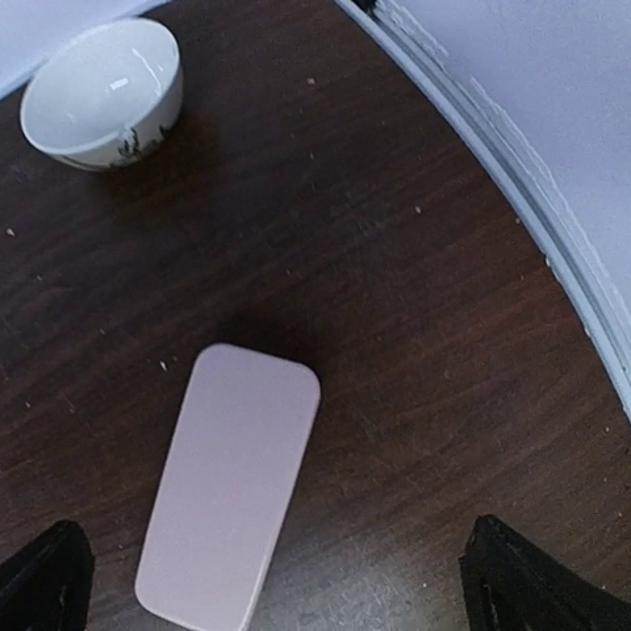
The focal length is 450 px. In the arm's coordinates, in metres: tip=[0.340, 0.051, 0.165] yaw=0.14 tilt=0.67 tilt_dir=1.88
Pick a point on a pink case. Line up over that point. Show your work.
Pink case: pixel (229, 480)
Spot straight below the gripper: (312, 473)
Error right in the picture: about -0.040 m
Error up in the picture: about 0.001 m
Picture right, in the arm's axes = (cos(yaw), sin(yaw)) = (cos(0.14), sin(0.14)) = (0.990, 0.140)
Picture up, in the arm's axes = (-sin(yaw), cos(yaw)) = (-0.140, 0.990)
Move = error right * picture right + error up * picture up = -0.040 * (0.990, 0.140) + 0.001 * (-0.140, 0.990) = (-0.040, -0.005) m
Goal = tip + move = (0.340, 0.051) + (-0.040, -0.005) = (0.300, 0.046) m
Distance to move = sqrt((-0.040)^2 + (-0.005)^2) = 0.040 m
Lined up before moving (within 0.02 m)? 0.040 >= 0.02, so no
